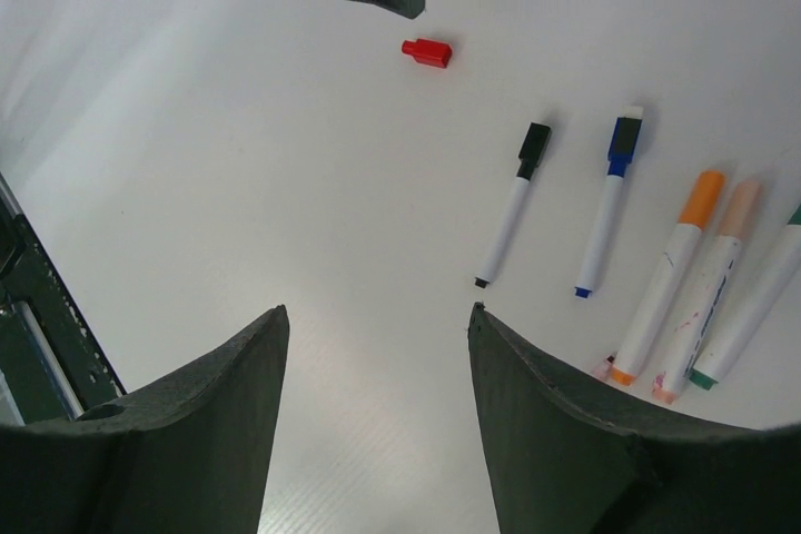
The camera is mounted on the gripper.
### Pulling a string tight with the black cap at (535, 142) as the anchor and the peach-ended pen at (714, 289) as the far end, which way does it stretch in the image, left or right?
Right

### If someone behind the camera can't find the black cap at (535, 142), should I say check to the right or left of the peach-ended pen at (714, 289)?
Left

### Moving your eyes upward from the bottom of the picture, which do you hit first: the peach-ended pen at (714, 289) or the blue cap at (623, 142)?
The peach-ended pen

